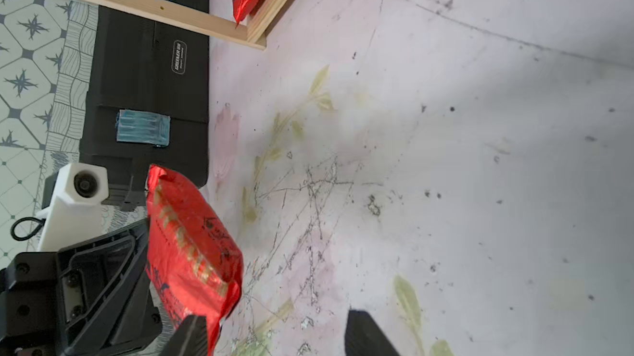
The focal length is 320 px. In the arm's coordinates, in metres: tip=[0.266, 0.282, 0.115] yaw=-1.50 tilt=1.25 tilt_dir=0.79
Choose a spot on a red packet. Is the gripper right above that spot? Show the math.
Red packet: at (195, 254)
Spot straight below the gripper: (484, 311)
Offset right in the image ≈ -0.062 m
Offset up in the image ≈ 0.020 m
Image right, in the arm's axes = (cos(yaw), sin(yaw)) = (cos(-1.50), sin(-1.50)) = (0.071, -0.997)
Image up, in the arm's axes = (-sin(yaw), cos(yaw)) = (0.997, 0.071)
Move = offset right · image right + offset up · image up = -0.062 · (0.071, -0.997) + 0.020 · (0.997, 0.071) = (0.016, 0.063) m
New position = tip + move = (0.266, 0.282) + (0.016, 0.063) = (0.282, 0.345) m
Distance to move = √(0.016² + 0.063²) = 0.065 m
Lined up (within 0.02 m)? 0.065 ≥ 0.02, so no
